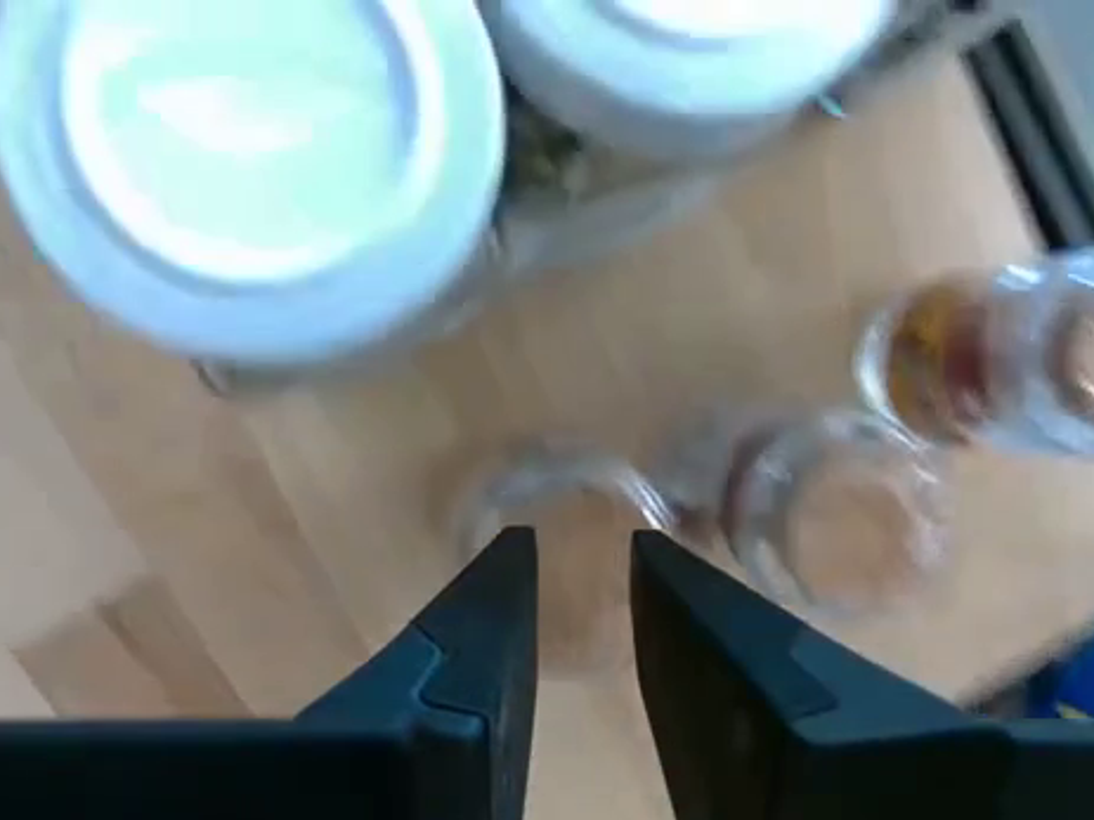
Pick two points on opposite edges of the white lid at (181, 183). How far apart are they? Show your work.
Actual size ≈ 4.1 cm
Opposite edges: (8, 183), (497, 183)
Apparent size = 497 - 8 = 489 px
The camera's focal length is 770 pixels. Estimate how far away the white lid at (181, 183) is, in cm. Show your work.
Distance from the camera = focal length · actual size / apparent size = 770 · 4.1 / 489 = 6.5 cm
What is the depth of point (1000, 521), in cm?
19.9
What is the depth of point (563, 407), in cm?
18.2
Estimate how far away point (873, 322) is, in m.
0.19
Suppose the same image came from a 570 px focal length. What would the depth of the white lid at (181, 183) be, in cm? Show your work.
Distance from the camera = focal length · actual size / apparent size = 570 · 4.1 / 489 = 4.8 cm
